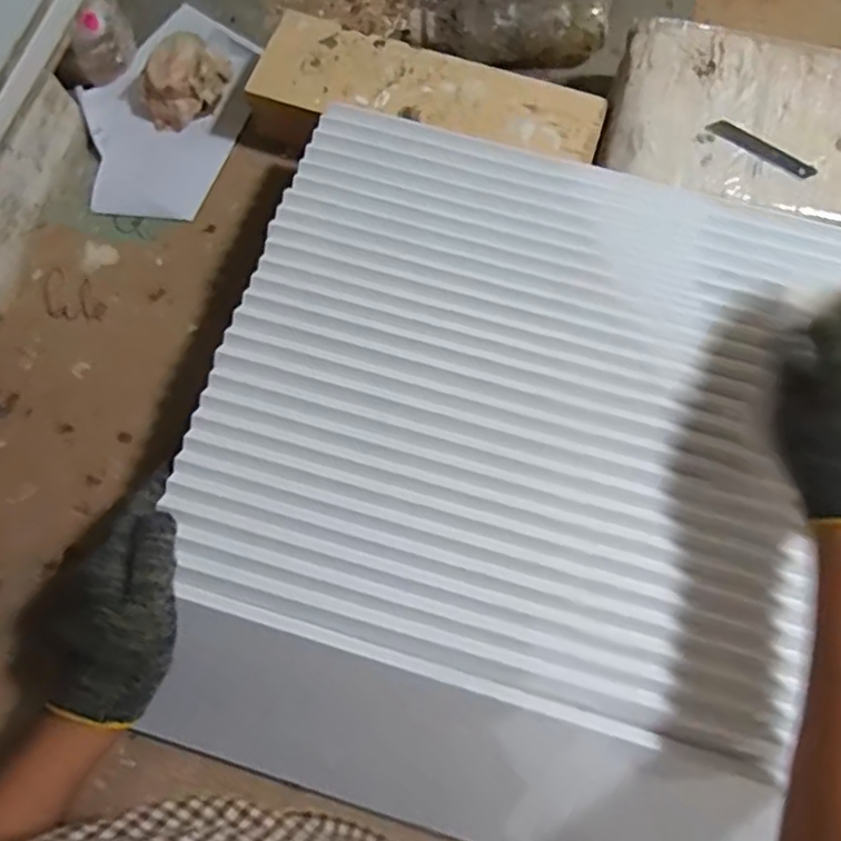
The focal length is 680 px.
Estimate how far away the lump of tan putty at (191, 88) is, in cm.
70.9
